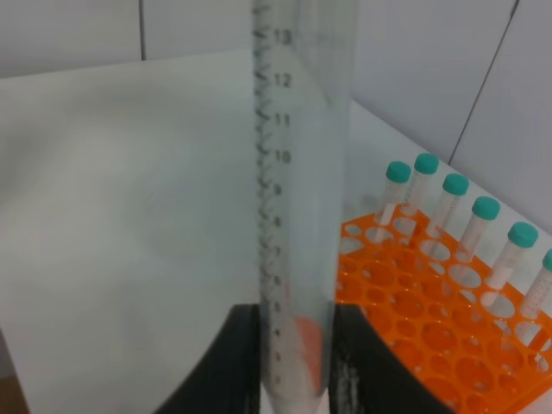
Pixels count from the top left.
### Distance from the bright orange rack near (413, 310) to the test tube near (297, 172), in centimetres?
37.6 centimetres

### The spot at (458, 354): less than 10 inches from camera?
Yes

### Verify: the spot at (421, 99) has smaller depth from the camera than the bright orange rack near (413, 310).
No

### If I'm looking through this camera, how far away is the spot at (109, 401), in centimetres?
10.0 centimetres

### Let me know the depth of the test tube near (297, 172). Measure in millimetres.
95 millimetres

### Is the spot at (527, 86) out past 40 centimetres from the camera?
Yes

